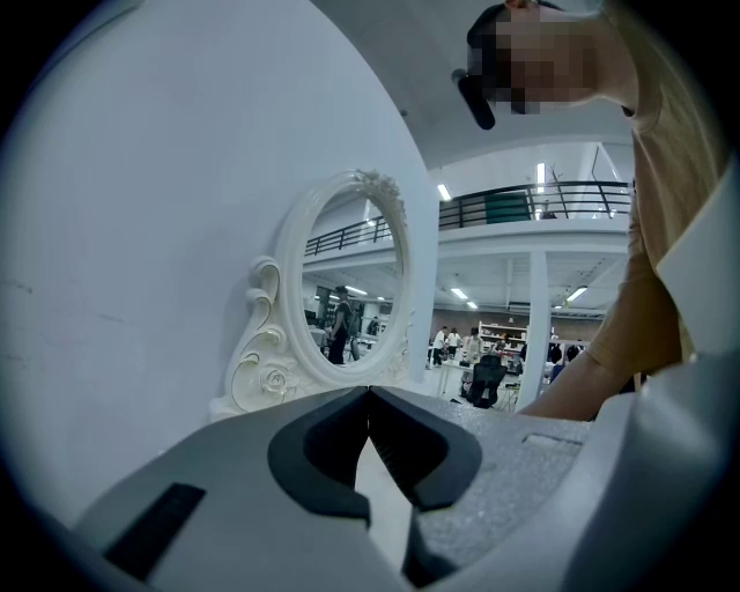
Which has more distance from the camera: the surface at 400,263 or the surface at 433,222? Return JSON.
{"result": "surface at 433,222"}
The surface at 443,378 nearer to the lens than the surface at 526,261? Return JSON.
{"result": false}
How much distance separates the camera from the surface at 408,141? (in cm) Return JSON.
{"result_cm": 81.0}
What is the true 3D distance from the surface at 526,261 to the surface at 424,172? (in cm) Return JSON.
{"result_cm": 250.6}
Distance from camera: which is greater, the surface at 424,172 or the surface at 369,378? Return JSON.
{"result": "surface at 424,172"}
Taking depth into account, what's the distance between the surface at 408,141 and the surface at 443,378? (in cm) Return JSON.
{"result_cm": 395.1}
